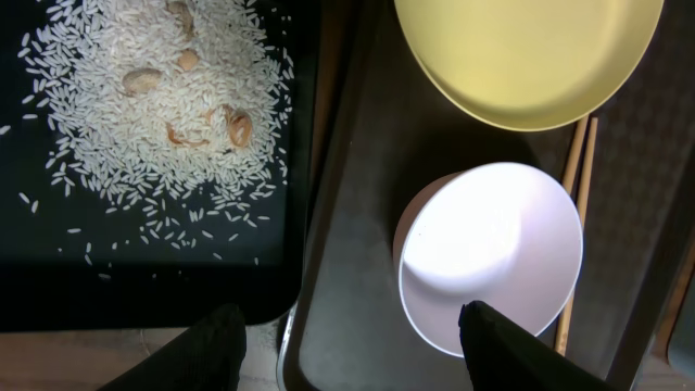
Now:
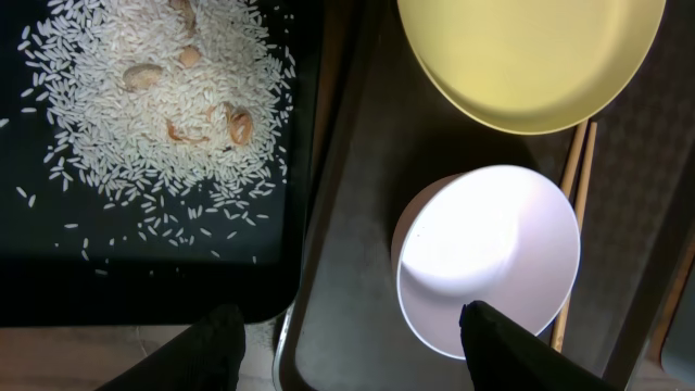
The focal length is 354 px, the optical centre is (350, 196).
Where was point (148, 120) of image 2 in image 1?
[148, 124]
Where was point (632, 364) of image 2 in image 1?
[638, 360]
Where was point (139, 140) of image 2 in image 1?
[139, 144]
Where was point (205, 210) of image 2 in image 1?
[207, 212]
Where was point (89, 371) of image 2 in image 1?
[94, 375]
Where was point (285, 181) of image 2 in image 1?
[285, 183]
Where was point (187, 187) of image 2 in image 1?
[188, 190]
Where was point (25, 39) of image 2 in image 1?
[25, 46]
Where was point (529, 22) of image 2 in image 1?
[527, 18]
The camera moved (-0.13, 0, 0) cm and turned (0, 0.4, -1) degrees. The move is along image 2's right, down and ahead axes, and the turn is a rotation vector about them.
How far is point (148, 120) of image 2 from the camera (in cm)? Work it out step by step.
Same point in image 1: (148, 124)
Lens distortion: small
Without the rotation = (148, 124) rotated by (0, -0.4, 1) degrees = (146, 120)
Disparity in x = 146 - 148 = -2 px, too small to triangulate
Estimated depth ~ 19.0 cm
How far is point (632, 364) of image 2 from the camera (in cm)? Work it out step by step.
Same point in image 1: (638, 360)
Lens distortion: small
Without the rotation = (638, 360) rotated by (0, -0.4, 1) degrees = (631, 364)
Disparity in x = 631 - 632 = -1 px, too small to triangulate
Estimated depth ~ 30.0 cm
